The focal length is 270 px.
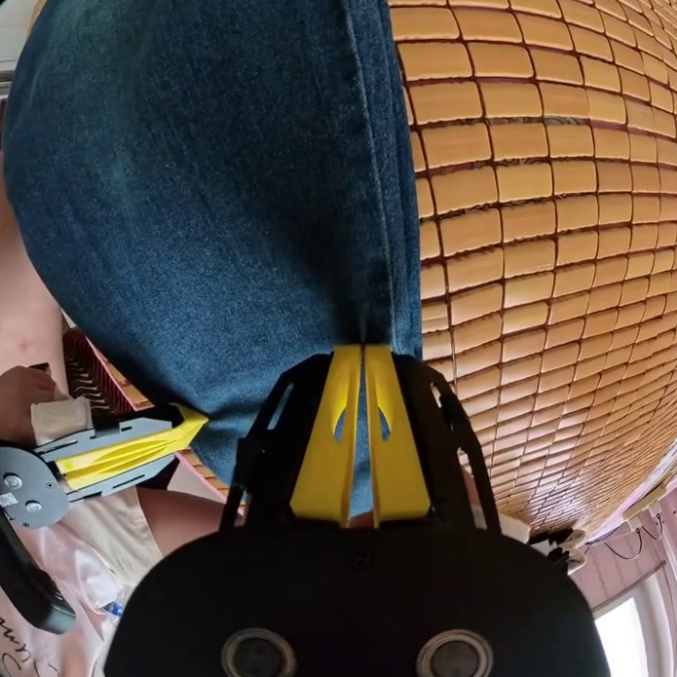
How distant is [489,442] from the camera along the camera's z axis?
0.830 ft

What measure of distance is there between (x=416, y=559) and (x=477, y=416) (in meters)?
0.227

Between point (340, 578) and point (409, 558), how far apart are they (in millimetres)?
14

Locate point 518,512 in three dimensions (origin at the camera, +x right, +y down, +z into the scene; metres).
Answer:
(0.302, 0.298, 0.344)

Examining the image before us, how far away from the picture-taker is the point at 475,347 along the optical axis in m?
0.198

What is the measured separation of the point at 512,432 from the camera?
9.61 inches

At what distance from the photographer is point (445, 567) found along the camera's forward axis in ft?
0.129

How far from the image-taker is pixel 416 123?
12.0 centimetres

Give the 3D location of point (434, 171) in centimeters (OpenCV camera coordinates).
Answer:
(5.4, -9.6, 13.4)

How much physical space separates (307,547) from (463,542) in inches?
1.26

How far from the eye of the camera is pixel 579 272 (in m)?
0.158

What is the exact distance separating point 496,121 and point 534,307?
13.6cm

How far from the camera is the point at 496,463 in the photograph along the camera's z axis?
271mm

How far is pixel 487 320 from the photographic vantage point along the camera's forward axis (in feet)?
0.611

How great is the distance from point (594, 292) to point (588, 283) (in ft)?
0.044

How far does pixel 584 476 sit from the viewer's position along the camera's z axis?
29.7 cm

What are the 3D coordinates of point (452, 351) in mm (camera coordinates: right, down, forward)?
(88, 10, 199)

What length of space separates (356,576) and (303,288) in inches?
5.16
